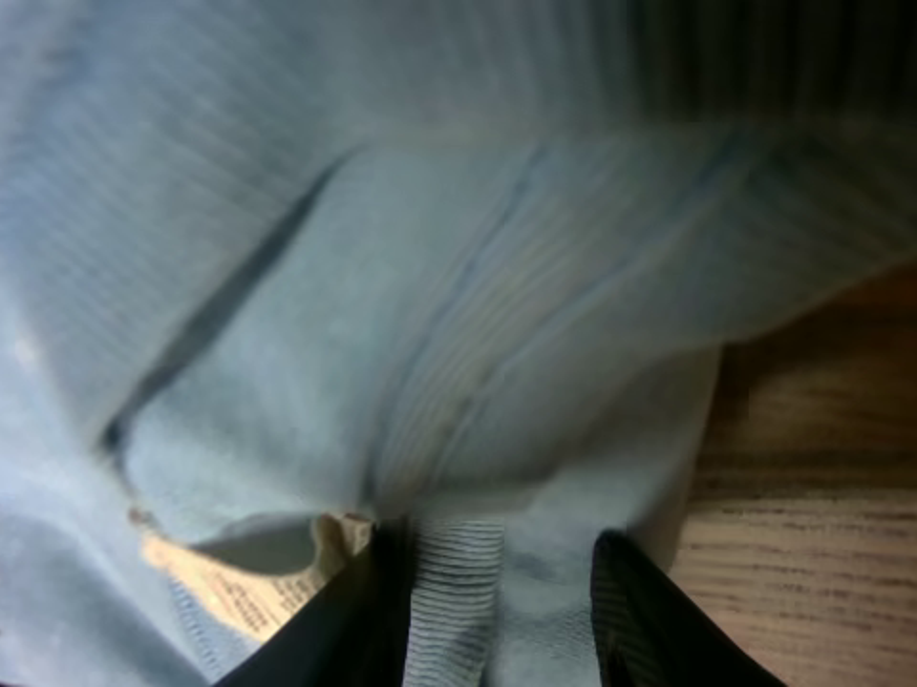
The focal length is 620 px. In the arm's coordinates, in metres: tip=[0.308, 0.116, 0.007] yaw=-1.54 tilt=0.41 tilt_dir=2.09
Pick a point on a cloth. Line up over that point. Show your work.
Cloth: pixel (341, 254)
Going straight down, the gripper lands at: (514, 530)
Gap right in the picture: about -0.028 m
Gap up in the picture: about 0.043 m
Picture right, in the arm's axes = (cos(yaw), sin(yaw)) = (cos(-1.54), sin(-1.54)) = (0.031, -1.000)
Picture up, in the arm's axes = (-sin(yaw), cos(yaw)) = (1.000, 0.031)
Move = gap right * picture right + gap up * picture up = -0.028 * (0.031, -1.000) + 0.043 * (1.000, 0.031) = (0.042, 0.029) m
New position = tip + move = (0.308, 0.116) + (0.042, 0.029) = (0.350, 0.145) m
Length of the move = sqrt(0.042^2 + 0.029^2) = 0.051 m
Already lined up (within 0.02 m)? 0.051 >= 0.02, so no
